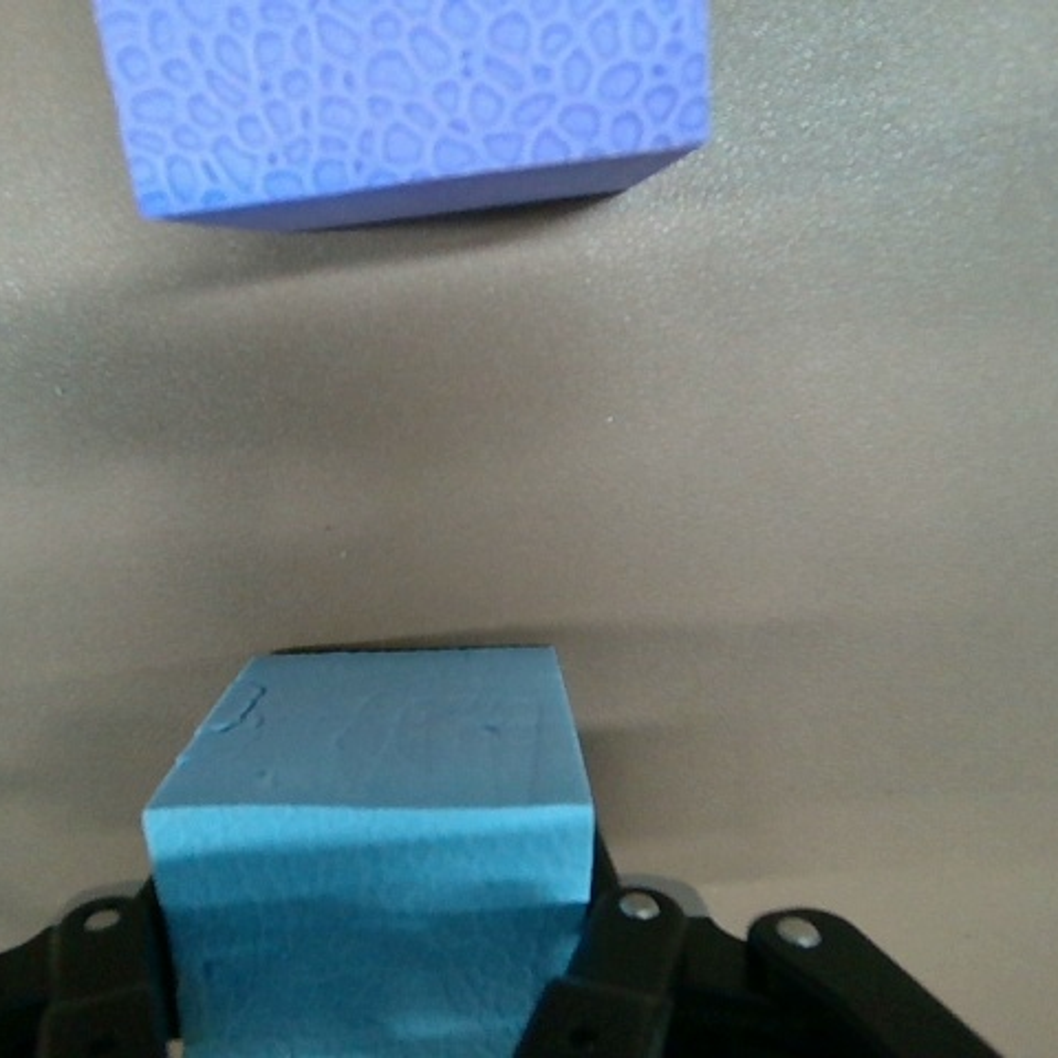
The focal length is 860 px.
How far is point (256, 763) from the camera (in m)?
0.126
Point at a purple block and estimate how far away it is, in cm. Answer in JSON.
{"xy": [406, 100], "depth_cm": 8.4}
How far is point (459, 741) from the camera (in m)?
0.132
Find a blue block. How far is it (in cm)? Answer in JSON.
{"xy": [373, 849], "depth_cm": 11.3}
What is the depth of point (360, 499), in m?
0.160
